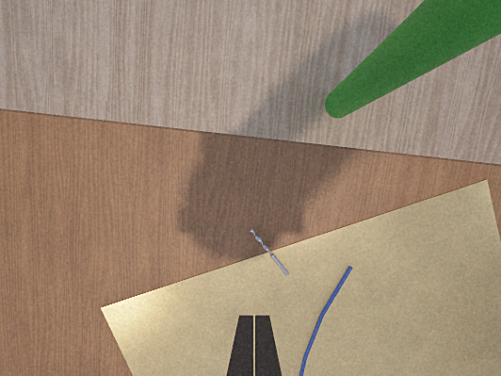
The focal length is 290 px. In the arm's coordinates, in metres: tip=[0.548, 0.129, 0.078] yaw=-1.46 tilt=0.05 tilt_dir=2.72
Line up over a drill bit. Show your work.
Drill bit: pixel (270, 253)
Where the gripper would land: (258, 229)
Error right in the picture ≈ 0.012 m
Error up in the picture ≈ -0.024 m
Picture right, in the arm's axes = (cos(yaw), sin(yaw)) = (cos(-1.46), sin(-1.46)) = (0.111, -0.994)
Picture up, in the arm's axes = (-sin(yaw), cos(yaw)) = (0.994, 0.111)
Move = error right × picture right + error up × picture up = 0.012 × (0.111, -0.994) + (-0.024) × (0.994, 0.111) = (-0.023, -0.015) m
New position = tip + move = (0.548, 0.129) + (-0.023, -0.015) = (0.525, 0.114) m
Length of the move = √((-0.023)² + (-0.015)²) = 0.027 m
Lined up already (within 0.02 m)? 0.027 ≥ 0.02, so no
